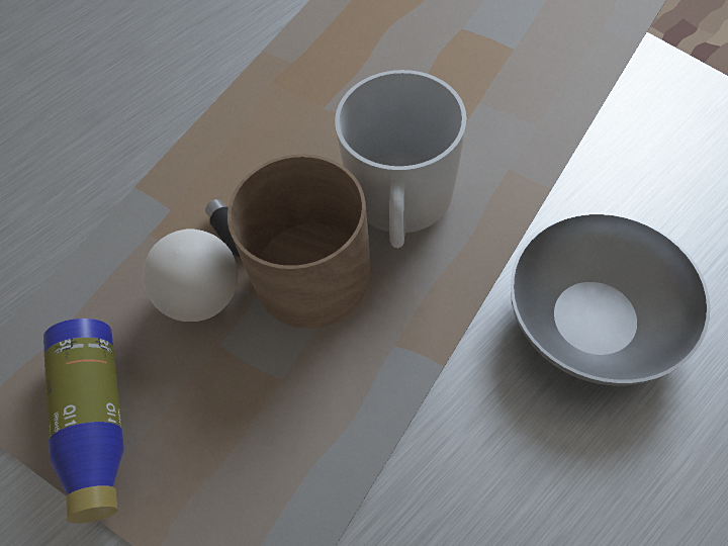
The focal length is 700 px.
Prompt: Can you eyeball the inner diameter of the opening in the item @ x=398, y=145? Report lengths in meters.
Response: around 0.087m

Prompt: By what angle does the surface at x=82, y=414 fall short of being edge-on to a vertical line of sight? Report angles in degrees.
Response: around 73 degrees

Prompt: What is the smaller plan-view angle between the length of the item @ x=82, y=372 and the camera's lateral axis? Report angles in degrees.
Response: around 74 degrees

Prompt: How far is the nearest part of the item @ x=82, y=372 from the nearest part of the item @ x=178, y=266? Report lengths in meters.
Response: around 0.034m

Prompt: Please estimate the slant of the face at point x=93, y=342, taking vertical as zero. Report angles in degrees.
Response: around 45 degrees

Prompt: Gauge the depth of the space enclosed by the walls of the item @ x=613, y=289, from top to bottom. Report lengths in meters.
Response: around 0.039m

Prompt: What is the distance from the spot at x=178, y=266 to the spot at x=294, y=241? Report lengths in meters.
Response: around 0.103m

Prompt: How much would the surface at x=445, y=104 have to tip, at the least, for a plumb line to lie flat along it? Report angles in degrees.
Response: around 2 degrees

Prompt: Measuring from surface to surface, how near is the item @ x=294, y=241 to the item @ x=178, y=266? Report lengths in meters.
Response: around 0.007m

